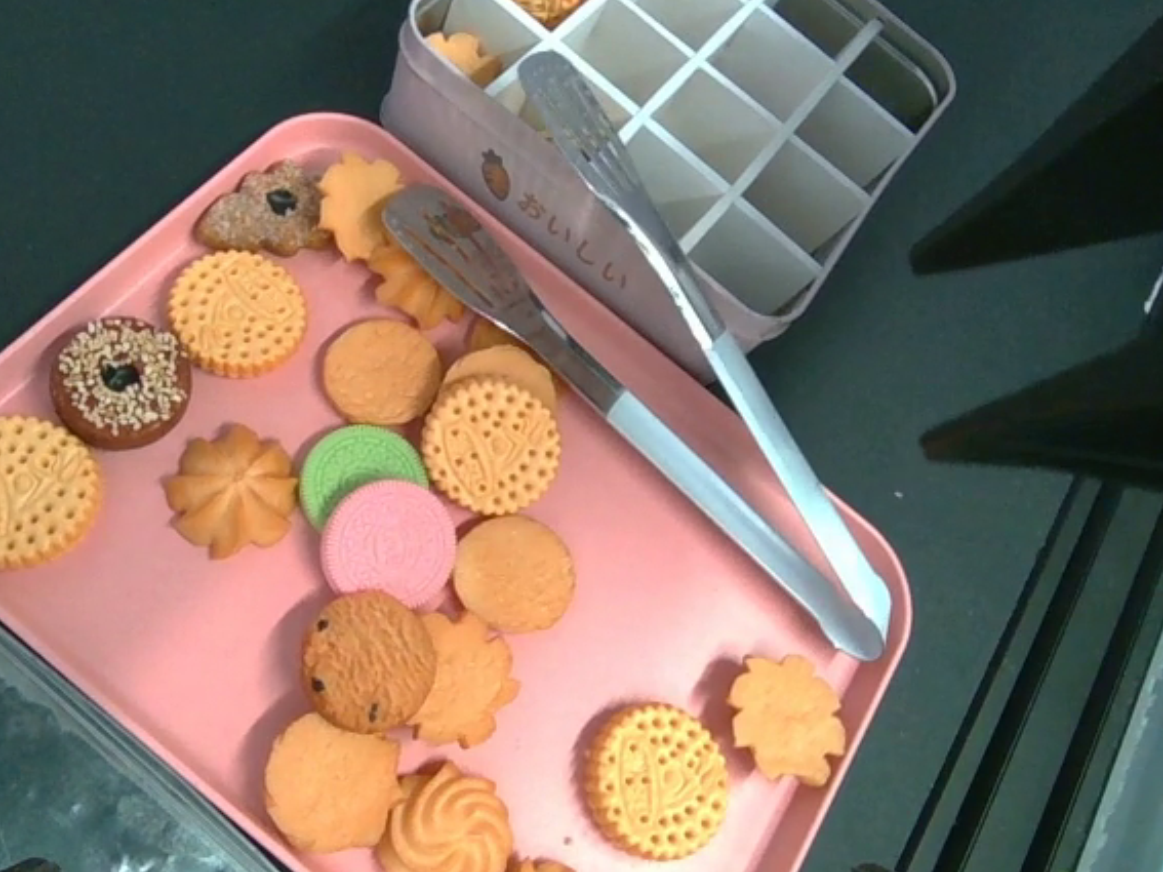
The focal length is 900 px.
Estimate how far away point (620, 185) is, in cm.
29.3
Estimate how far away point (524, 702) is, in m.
0.297
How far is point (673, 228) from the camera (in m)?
0.343
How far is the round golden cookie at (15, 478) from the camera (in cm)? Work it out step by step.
Actual size ≈ 4.7 cm
Edge pixels: (15, 417), (15, 567)
Apparent size = 567 - 417 = 150 px
Depth = focal length · actual size / apparent size = 900 · 4.7 / 150 = 28.2 cm
